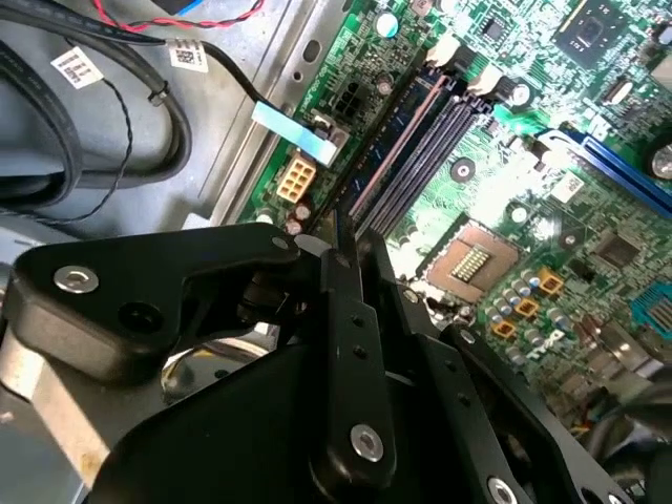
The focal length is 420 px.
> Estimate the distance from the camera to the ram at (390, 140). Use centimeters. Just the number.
17.1
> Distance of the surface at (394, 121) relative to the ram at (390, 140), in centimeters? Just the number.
0.8
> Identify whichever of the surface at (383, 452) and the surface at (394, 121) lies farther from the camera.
surface at (394, 121)
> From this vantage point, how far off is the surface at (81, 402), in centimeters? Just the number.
6.1
